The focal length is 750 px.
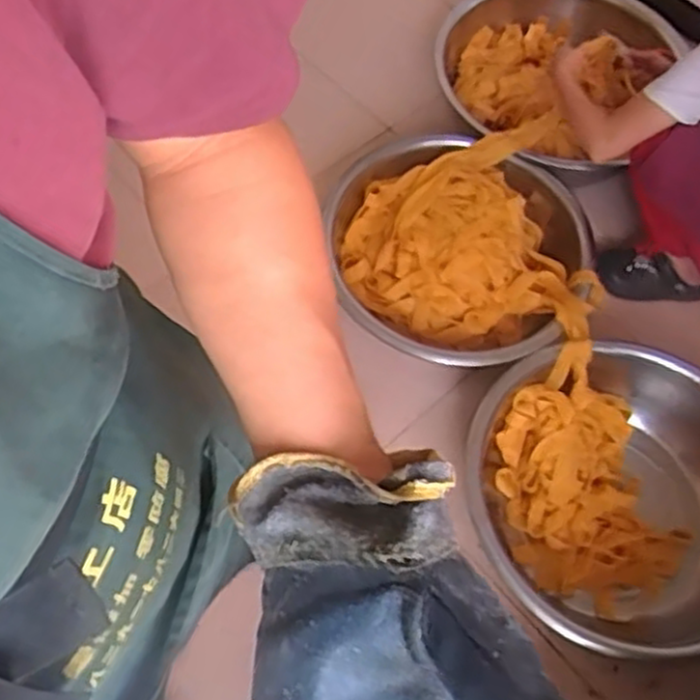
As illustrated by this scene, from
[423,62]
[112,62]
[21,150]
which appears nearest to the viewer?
[21,150]

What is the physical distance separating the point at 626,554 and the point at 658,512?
10.8cm

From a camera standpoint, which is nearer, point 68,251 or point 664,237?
point 68,251

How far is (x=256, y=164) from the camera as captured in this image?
14.93 inches

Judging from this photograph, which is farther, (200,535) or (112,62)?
(200,535)

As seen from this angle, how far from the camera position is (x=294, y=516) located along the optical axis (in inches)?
13.34

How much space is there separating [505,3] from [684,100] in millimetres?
647

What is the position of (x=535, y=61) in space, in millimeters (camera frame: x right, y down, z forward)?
(428, -667, 1701)

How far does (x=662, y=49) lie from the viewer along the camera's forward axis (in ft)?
5.135

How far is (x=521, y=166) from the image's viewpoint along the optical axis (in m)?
1.568

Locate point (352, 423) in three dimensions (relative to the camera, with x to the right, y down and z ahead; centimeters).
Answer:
(0.1, 3.5, 36.2)

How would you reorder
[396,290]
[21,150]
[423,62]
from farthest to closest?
[423,62] > [396,290] > [21,150]

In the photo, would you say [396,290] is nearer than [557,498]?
No

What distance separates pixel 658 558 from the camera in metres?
1.360

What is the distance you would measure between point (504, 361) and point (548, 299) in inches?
7.19

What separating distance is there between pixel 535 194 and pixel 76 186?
143.1 cm

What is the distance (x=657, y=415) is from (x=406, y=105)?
0.931 m

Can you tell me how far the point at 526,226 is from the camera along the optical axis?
5.084 feet

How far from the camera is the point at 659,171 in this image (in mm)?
1362

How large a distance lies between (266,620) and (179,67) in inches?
9.38

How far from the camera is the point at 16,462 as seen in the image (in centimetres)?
25.5

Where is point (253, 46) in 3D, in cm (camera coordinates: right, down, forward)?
(-4.1, -12.9, 31.1)

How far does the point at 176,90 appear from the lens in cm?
29.7
